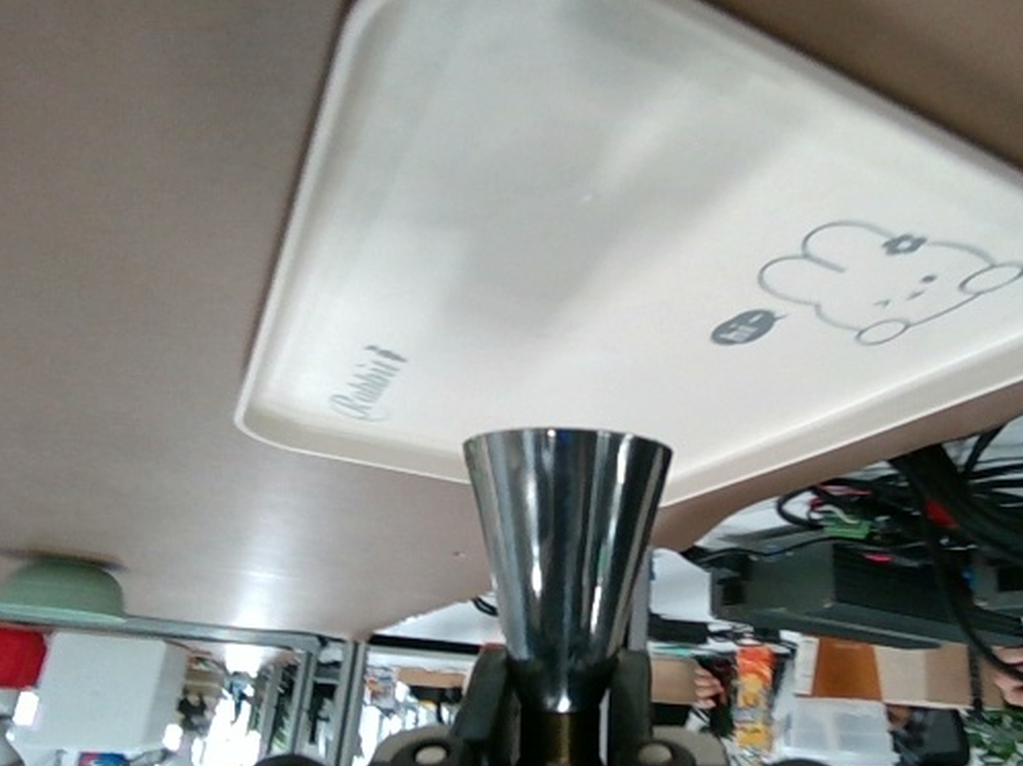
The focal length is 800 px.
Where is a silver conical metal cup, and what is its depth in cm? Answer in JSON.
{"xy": [567, 497], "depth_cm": 13.7}
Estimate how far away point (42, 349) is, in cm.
31.8
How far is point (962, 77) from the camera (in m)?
0.16
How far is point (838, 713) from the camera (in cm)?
82.9
